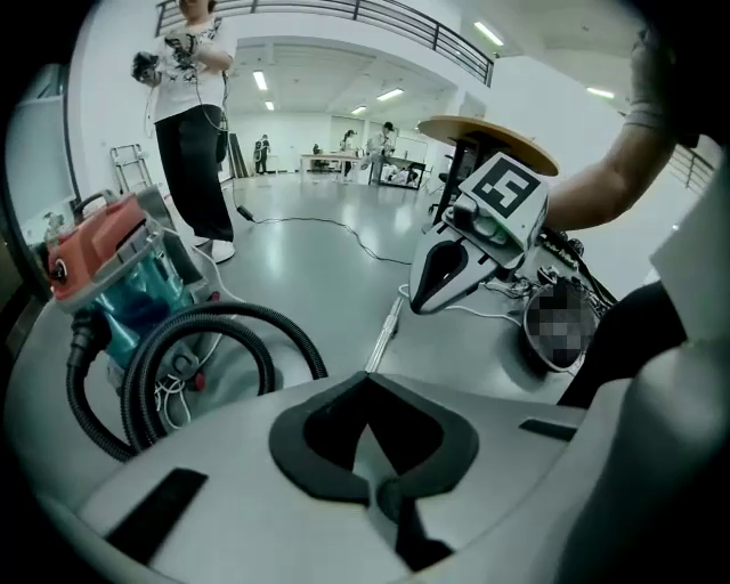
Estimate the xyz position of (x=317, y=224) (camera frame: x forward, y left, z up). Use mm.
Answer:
(1139, 328, 447)

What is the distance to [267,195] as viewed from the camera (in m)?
1.752

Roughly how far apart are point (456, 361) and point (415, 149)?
697.7 centimetres

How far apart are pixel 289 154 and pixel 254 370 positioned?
324.51 inches

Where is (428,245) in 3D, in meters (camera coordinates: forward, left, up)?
(0.226, -0.087, 0.059)

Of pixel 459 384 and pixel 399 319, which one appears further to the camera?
pixel 399 319

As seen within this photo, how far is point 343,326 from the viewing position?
52.8 cm

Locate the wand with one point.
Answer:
(383,330)

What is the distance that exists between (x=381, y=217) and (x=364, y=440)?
1.470 meters

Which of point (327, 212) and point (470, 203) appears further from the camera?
point (327, 212)

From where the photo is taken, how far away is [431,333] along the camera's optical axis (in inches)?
21.52

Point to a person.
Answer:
(191, 126)

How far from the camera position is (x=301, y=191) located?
1.983 metres

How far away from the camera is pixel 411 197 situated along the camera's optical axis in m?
2.395

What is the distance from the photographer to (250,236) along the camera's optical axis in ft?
2.994

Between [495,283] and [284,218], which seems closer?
[495,283]

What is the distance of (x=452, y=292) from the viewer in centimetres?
18.9

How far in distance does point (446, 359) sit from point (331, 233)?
91.7cm

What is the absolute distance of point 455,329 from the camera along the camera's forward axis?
572mm
